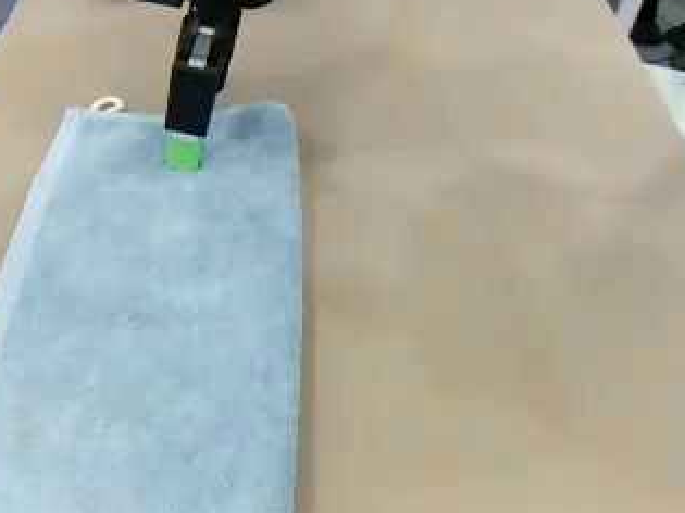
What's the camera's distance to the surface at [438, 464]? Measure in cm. 41.0 cm.
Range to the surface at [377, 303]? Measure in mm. 479 mm.
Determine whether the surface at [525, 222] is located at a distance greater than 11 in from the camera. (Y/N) Y.
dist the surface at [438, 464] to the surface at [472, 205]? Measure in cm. 20.9 cm.
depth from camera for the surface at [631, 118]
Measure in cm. 66.6 cm.
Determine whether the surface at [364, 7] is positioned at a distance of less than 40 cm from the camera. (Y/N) N.
